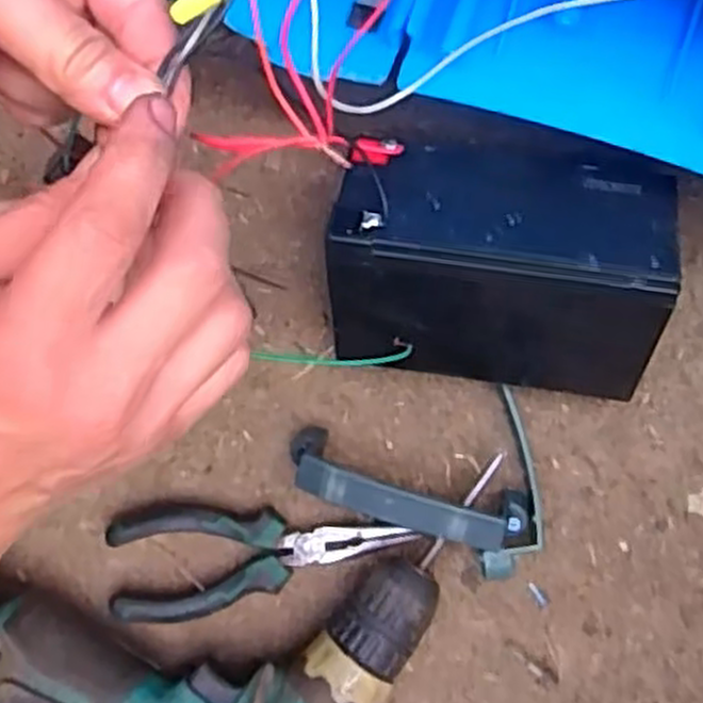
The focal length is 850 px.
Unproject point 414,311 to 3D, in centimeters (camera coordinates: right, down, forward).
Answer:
(2.9, -1.8, 39.0)

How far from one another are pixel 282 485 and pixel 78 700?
0.449ft

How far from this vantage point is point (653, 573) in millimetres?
440

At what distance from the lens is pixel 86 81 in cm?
25.9

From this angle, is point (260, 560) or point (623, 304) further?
point (260, 560)

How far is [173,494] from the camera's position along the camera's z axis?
46.8 centimetres

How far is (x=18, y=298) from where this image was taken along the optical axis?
8.65 inches

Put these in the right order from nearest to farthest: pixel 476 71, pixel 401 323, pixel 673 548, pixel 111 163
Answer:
1. pixel 111 163
2. pixel 476 71
3. pixel 401 323
4. pixel 673 548

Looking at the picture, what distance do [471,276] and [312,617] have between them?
0.667 feet

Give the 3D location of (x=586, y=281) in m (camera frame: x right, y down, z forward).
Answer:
(0.099, -0.029, 0.352)

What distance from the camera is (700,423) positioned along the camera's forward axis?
0.450m

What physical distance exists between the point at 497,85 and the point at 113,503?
29.7cm

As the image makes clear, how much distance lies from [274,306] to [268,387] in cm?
4.6

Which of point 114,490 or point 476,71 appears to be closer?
point 476,71

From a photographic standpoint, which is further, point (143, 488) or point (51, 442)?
point (143, 488)

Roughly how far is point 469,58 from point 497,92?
1.9 cm

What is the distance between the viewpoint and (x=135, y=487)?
0.471 m

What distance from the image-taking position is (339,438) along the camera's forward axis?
0.463 metres

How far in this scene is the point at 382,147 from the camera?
1.223 ft

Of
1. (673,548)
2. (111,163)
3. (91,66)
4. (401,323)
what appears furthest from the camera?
(673,548)

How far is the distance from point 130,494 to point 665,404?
0.959 feet

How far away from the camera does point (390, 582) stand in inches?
16.17

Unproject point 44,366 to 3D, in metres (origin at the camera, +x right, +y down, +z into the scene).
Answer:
(-0.078, 0.004, 0.223)
